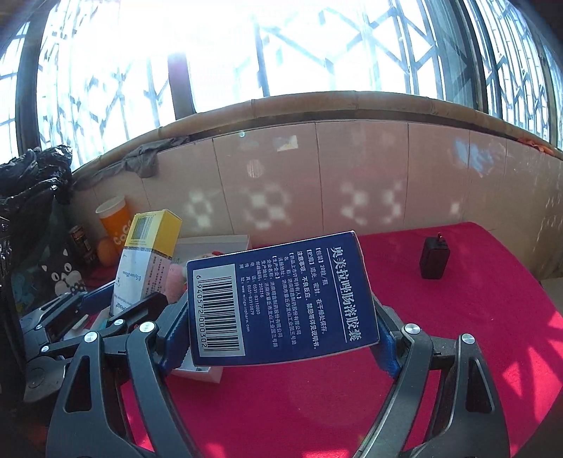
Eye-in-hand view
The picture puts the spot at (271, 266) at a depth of 89 millimetres.
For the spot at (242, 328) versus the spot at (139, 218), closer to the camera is the spot at (242, 328).
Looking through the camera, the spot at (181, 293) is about 344 millimetres away.
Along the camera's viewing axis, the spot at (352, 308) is 76 millimetres out.
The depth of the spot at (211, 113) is 386 millimetres.
